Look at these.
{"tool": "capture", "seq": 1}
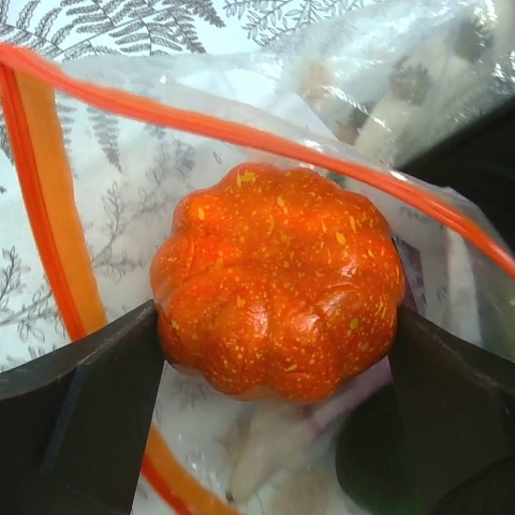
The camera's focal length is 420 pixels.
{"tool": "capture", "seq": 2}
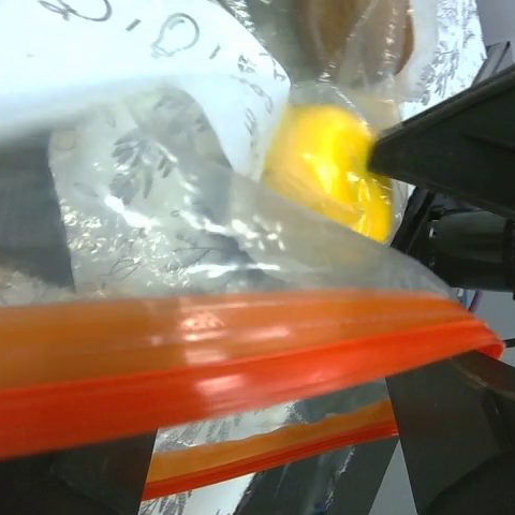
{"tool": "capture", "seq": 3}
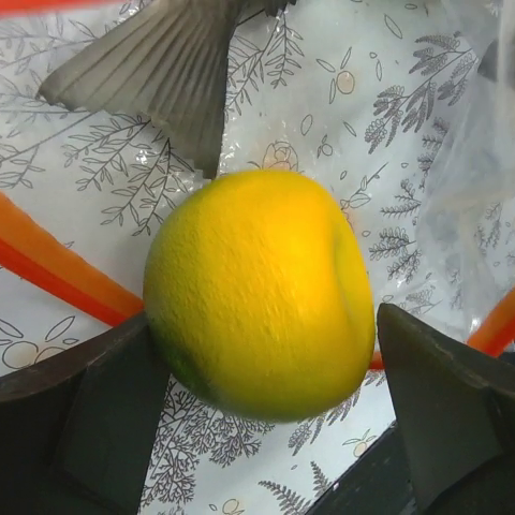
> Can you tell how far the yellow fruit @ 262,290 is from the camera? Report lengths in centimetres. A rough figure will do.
approximately 10 cm
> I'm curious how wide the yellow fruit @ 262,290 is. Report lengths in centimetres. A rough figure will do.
approximately 7 cm
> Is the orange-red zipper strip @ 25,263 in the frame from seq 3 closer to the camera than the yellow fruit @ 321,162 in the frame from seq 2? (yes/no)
yes
